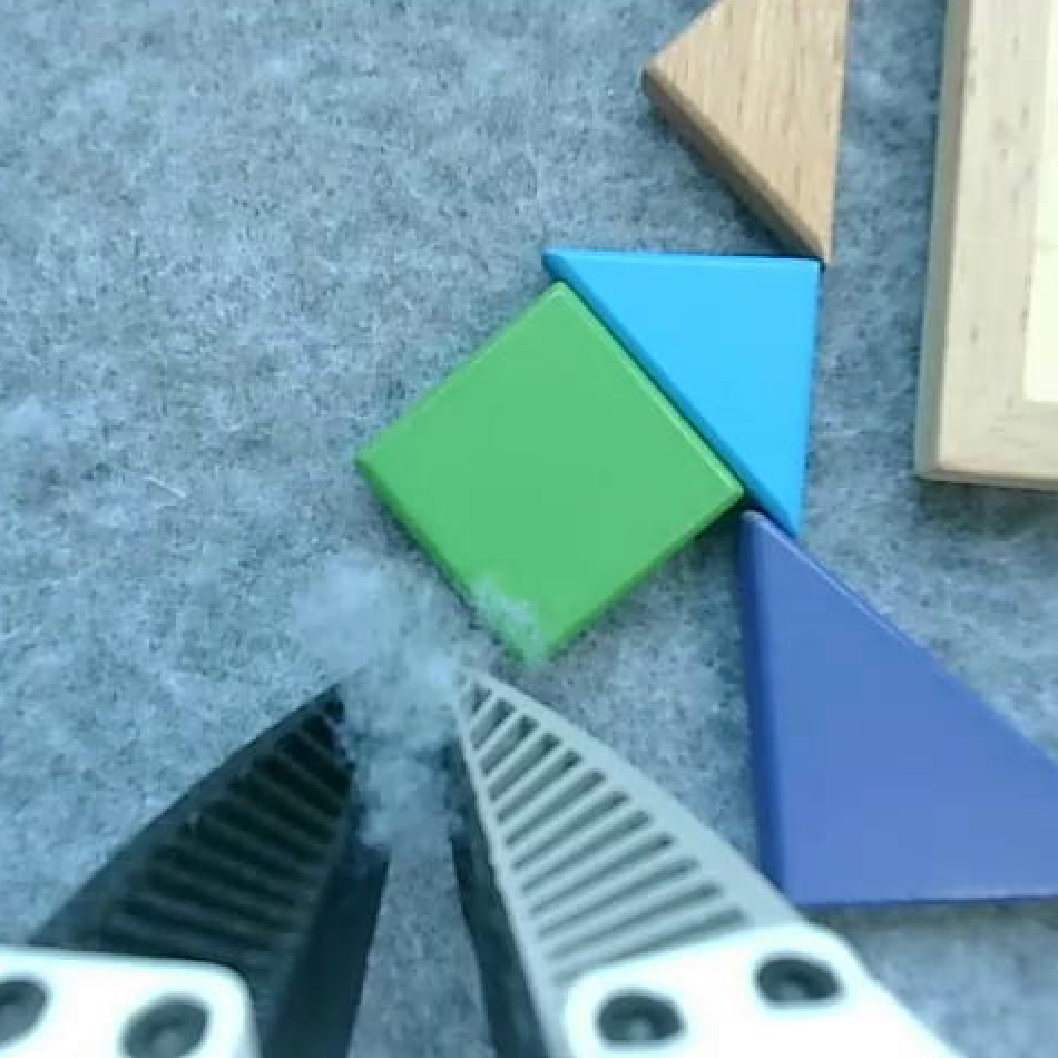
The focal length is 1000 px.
**Question:** Splitting the image with a vertical line between the green square and the large dark blue triangle seen at (903, 791), is the green square in the left or right part?
A) right
B) left
**Answer:** B

**Question:** If the box drawn around the green square is expanded until it covers the large dark blue triangle seen at (903, 791) too, which vertical edge of the box stays where it was, the left or right one?
A) right
B) left
**Answer:** B

